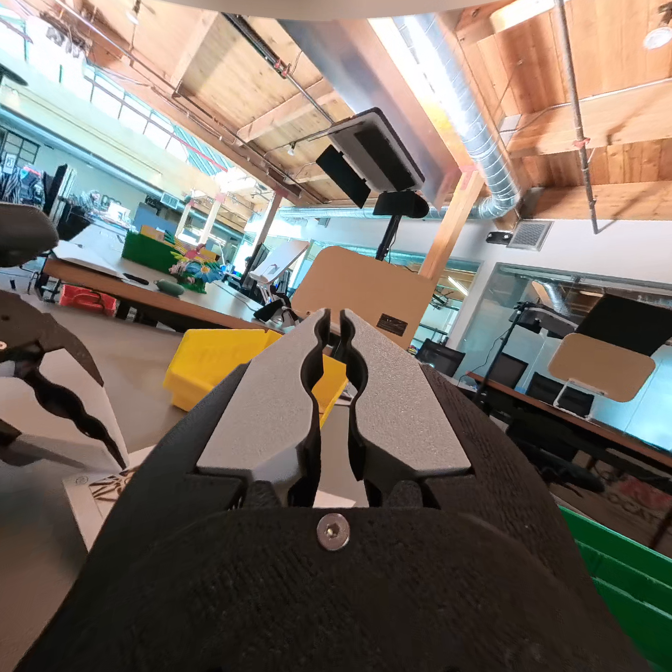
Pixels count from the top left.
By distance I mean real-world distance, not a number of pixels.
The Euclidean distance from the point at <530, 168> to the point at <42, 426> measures 4.67 m.
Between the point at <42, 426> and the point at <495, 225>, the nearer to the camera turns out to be the point at <42, 426>.
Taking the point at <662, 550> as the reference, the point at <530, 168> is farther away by 0.98 m.
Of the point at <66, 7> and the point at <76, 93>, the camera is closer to the point at <66, 7>.
